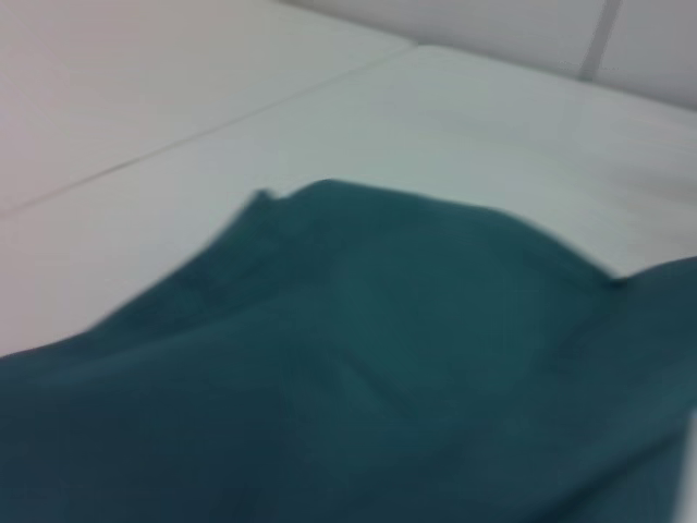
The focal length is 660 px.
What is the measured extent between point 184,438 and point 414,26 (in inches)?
26.85

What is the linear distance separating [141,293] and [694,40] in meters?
0.617

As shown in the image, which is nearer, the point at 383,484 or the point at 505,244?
the point at 383,484

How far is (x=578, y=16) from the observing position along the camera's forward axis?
71.4cm

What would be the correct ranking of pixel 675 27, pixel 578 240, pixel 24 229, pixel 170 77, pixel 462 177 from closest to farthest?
pixel 24 229 → pixel 578 240 → pixel 462 177 → pixel 170 77 → pixel 675 27

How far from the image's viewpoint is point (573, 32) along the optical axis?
0.723m

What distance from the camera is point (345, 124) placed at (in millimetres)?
544

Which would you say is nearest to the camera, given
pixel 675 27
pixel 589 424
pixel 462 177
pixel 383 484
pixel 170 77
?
pixel 383 484

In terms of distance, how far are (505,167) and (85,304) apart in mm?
326

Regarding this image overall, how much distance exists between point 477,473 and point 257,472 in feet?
0.267

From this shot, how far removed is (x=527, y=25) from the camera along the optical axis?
0.743m

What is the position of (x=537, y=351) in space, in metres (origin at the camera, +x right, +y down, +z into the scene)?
(0.092, 0.040, 0.314)

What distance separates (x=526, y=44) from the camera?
752mm

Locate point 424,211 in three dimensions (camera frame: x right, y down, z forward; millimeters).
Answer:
(52, -34, 414)

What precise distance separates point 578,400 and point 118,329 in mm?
203

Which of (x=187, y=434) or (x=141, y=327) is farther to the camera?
(x=141, y=327)

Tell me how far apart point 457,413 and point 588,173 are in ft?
1.016

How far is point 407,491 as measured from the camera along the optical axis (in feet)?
0.783

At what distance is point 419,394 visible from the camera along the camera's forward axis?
280 millimetres

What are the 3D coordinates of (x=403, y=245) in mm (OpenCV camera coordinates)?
(35, -12, 379)

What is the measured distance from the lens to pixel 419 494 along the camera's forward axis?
0.239m

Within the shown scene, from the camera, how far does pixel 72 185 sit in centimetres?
40.6

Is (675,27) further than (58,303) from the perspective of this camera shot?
Yes
